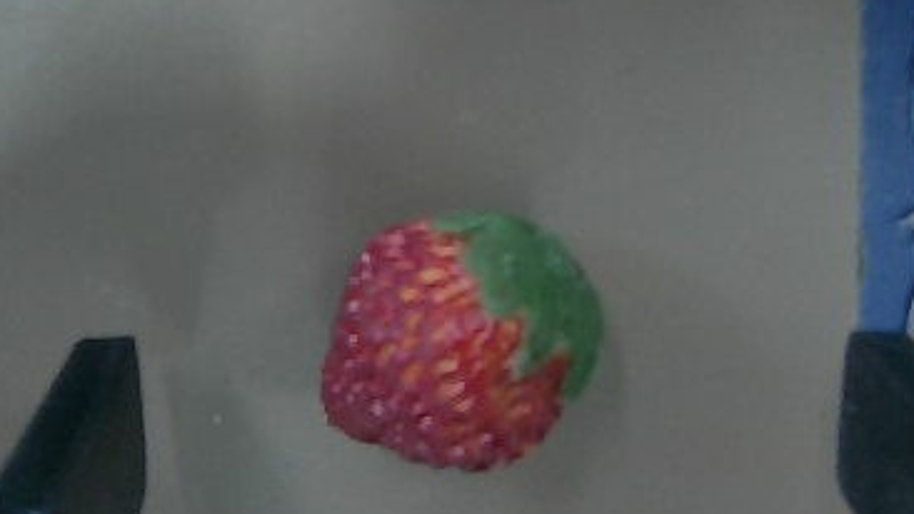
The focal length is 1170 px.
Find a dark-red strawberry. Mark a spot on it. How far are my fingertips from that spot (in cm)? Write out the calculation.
Where the fingertips would meet: at (488, 369), depth ≈ 15.9 cm
Dark-red strawberry: at (465, 345), depth ≈ 13.7 cm
Ahead = object depth - fingertip depth = 13.7 - 15.9 = -2.2 cm
Right of the fingertips ≈ -0.4 cm
Down from the fingertips ≈ -0.8 cm
Distance = sqrt(ahead^2 + right^2 + down^2) = sqrt((-2.2)^2 + (-0.4)^2 + (-0.8)^2) = 2.4 cm
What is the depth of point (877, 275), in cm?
17.5
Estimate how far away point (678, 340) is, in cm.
17.3
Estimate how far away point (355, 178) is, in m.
0.156
